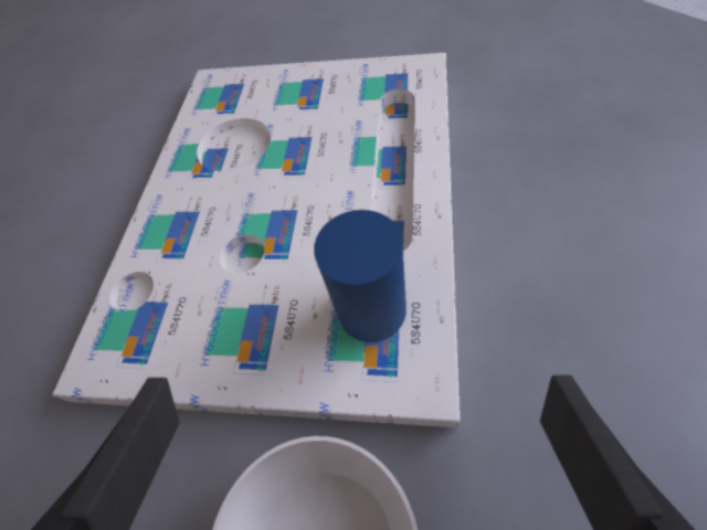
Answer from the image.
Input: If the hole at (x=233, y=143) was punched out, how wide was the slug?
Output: 4.3 cm
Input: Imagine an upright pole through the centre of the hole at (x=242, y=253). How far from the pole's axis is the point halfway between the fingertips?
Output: 9.8 cm
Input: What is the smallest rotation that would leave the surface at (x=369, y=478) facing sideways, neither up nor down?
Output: 26 degrees
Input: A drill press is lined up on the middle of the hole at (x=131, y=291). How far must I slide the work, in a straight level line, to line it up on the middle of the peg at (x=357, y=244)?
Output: 11.3 cm
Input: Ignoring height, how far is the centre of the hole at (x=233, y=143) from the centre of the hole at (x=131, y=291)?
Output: 9.9 cm
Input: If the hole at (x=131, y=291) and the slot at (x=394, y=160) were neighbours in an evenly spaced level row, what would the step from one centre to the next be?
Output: 14.2 cm
